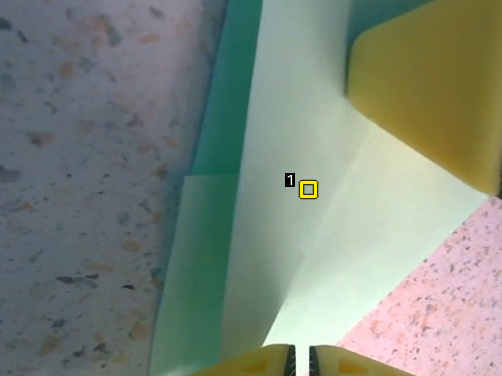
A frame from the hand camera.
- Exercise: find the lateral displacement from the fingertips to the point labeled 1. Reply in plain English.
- My estimate is 0.1 centimeters to the right.
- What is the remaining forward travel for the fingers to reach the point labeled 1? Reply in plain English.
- Something like 2.2 centimeters.
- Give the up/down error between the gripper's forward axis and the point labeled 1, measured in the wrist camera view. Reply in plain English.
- Jog 3.2 centimeters up.
